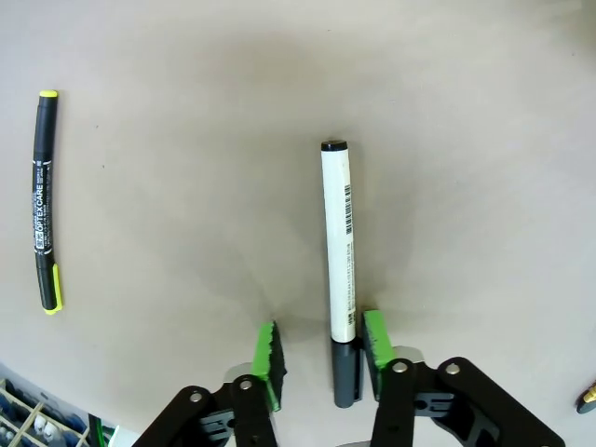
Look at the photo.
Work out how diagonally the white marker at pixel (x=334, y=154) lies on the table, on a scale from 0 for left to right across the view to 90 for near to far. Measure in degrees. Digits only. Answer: 83
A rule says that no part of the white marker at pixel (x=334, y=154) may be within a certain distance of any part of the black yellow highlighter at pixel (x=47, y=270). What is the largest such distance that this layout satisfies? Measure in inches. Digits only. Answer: 4.8
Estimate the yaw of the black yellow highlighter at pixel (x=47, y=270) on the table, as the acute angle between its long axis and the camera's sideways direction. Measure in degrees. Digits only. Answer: 75
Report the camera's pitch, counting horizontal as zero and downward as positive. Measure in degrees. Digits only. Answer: 67
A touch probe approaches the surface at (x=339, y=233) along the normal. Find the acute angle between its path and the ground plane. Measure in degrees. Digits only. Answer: 83
